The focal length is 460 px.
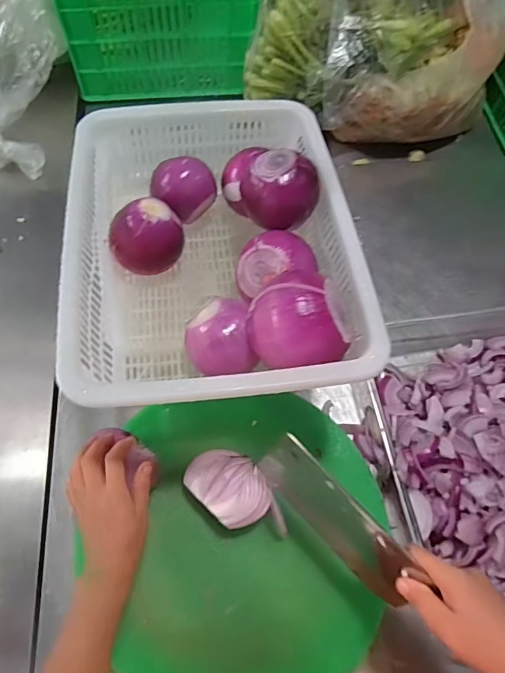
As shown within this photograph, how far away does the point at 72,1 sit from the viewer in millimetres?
768

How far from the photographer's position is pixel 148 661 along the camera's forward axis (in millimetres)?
520

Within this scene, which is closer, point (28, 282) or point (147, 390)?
point (147, 390)

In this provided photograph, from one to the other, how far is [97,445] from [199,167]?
369 mm

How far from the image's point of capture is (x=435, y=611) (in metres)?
0.406

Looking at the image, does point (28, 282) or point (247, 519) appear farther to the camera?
point (28, 282)

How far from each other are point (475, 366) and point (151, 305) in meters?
0.491

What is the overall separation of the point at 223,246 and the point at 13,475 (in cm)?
43.3

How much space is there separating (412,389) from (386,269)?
0.205 metres

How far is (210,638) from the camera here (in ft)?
1.751

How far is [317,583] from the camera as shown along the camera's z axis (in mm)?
570

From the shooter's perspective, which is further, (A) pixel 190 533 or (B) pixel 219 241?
(B) pixel 219 241

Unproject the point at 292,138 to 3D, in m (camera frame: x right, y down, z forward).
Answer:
(0.052, -0.261, 0.607)

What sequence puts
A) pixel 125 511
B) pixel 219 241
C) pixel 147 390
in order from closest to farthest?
pixel 147 390 → pixel 125 511 → pixel 219 241

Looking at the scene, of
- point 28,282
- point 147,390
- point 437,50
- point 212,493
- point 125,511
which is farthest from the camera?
point 437,50

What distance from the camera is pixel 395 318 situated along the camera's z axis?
76.5 cm

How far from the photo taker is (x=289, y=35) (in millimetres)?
787

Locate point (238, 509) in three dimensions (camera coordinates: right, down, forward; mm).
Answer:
(-17, 196, 534)

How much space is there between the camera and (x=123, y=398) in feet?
1.325

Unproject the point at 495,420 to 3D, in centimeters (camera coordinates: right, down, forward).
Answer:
(30.7, 10.6, 61.8)

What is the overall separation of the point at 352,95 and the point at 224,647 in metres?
0.851

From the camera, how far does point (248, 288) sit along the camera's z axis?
1.732 feet

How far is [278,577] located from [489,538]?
0.826 ft
